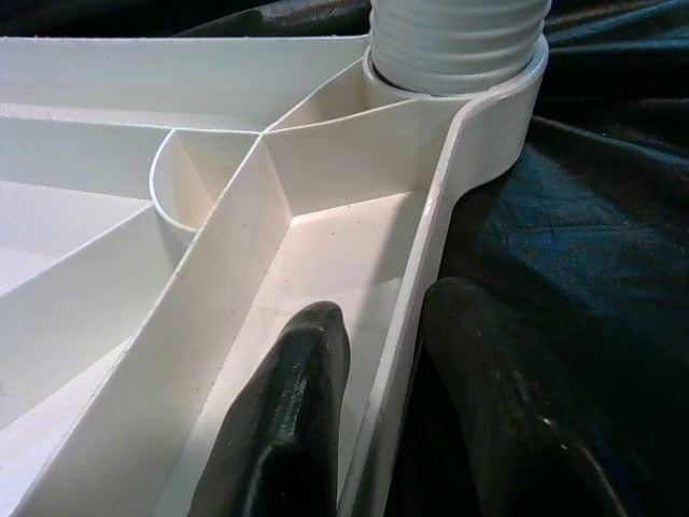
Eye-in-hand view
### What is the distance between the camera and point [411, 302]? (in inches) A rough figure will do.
I'd say 4 inches.

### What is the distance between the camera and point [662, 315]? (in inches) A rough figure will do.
I'd say 5 inches.

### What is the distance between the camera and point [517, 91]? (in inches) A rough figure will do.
I'd say 6 inches.

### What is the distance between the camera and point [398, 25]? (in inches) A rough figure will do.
I'd say 5 inches.

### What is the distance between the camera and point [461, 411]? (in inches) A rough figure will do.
I'd say 3 inches.

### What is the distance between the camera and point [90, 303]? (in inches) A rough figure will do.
I'd say 6 inches.

